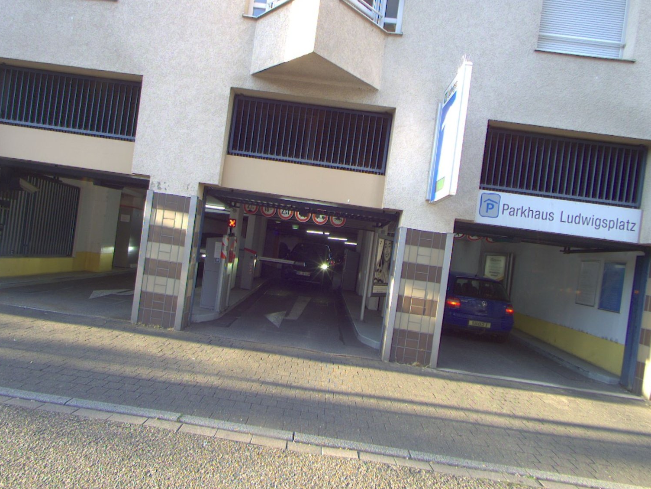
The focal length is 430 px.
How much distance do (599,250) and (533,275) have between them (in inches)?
119

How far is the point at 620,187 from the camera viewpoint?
6.92 m

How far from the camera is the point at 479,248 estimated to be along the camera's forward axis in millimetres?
13639

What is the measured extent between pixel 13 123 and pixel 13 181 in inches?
71.8

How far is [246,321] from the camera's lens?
8299 mm

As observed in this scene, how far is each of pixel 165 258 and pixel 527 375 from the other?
6.20 meters

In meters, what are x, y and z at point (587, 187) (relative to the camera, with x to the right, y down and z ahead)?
(4.91, -1.03, 8.38)

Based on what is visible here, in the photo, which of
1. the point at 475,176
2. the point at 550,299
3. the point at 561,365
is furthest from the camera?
the point at 550,299

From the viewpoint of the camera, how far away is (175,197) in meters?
6.59

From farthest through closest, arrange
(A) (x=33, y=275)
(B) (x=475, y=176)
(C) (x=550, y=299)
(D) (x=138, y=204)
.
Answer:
(D) (x=138, y=204)
(C) (x=550, y=299)
(A) (x=33, y=275)
(B) (x=475, y=176)

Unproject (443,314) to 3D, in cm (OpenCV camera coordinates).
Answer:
(179, 103, 661)

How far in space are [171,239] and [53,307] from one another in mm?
2480

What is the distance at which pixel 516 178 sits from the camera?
8133 millimetres

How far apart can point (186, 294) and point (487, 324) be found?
20.3 feet

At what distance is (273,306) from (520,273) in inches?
265

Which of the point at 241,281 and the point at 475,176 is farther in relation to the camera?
the point at 241,281

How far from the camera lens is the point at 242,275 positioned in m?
14.3

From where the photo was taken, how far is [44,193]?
30.9 feet

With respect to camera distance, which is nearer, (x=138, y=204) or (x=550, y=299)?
(x=550, y=299)

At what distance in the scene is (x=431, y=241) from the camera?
261 inches

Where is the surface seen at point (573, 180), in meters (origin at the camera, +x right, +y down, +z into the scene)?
(3.85, -0.96, 6.94)

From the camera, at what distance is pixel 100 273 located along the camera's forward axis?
11.4 m

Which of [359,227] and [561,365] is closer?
[561,365]
